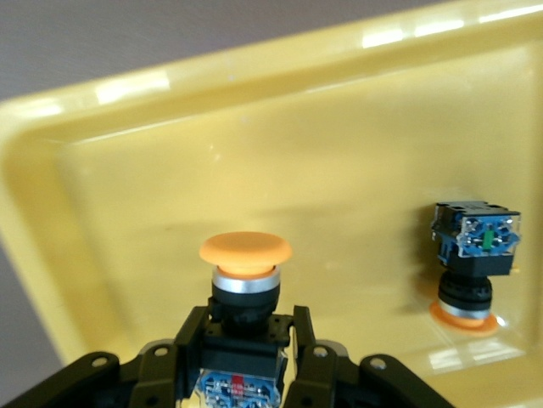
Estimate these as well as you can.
> How wide do my fingers need to spread to hold the yellow button at pixel <243, 255>?
approx. 3.7 centimetres
> Of the two, the yellow button at pixel <243, 255> and the yellow tray at pixel <325, 139>, which one is farther back?
the yellow tray
